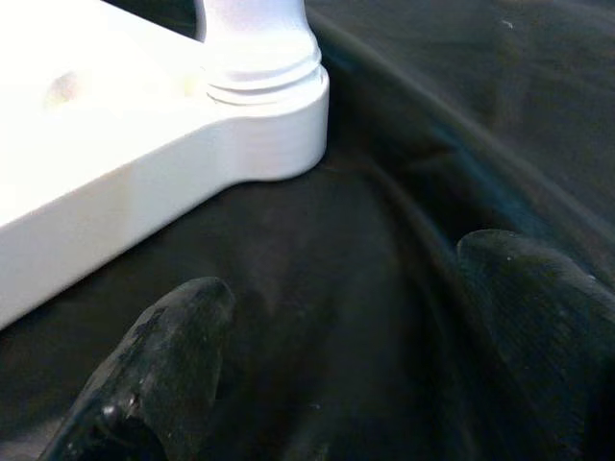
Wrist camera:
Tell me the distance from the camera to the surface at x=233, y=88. 13.8cm.
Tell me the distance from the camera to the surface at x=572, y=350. 6.3cm.
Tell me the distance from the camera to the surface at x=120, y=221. 13.1cm.
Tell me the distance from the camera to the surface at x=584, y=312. 6.3cm.
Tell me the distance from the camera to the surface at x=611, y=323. 6.0cm.
